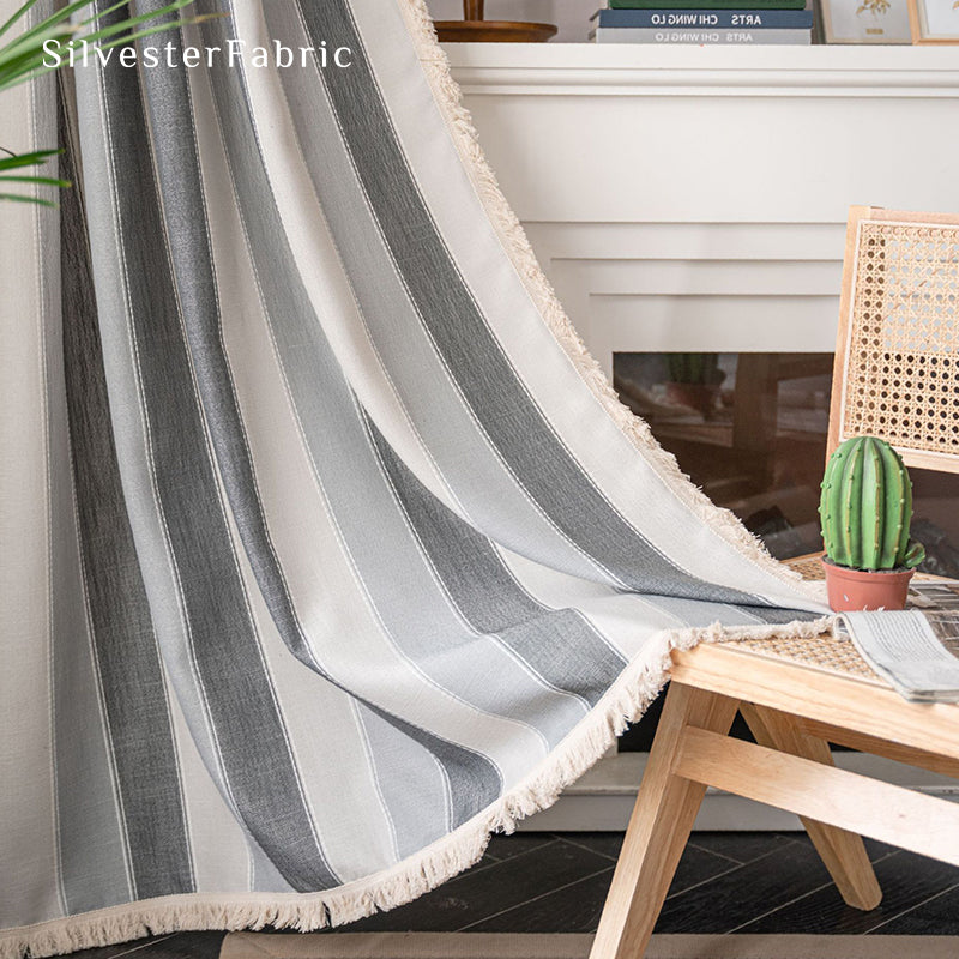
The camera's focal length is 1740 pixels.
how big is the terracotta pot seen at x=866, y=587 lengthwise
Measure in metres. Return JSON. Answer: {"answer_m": 0.090}
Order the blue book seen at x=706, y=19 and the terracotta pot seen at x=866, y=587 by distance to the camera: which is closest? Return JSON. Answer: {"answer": "terracotta pot"}
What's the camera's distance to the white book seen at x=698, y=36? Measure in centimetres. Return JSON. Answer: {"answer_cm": 230.2}
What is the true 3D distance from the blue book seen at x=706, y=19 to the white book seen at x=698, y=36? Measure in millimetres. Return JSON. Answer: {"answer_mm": 25}
